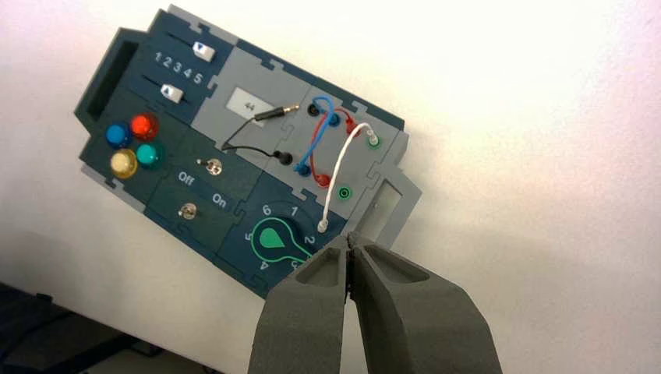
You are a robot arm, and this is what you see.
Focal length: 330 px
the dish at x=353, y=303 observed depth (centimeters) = not in view
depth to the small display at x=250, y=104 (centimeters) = 34.7
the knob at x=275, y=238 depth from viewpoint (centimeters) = 30.6
